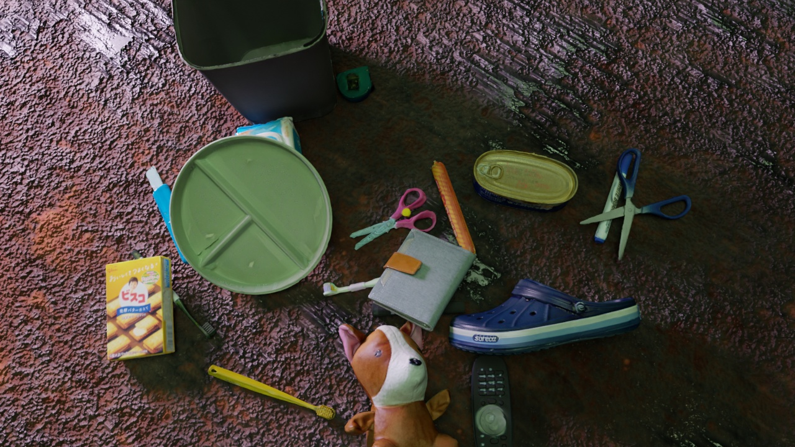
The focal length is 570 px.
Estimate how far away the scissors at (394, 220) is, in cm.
84.6
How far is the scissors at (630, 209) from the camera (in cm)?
81.8
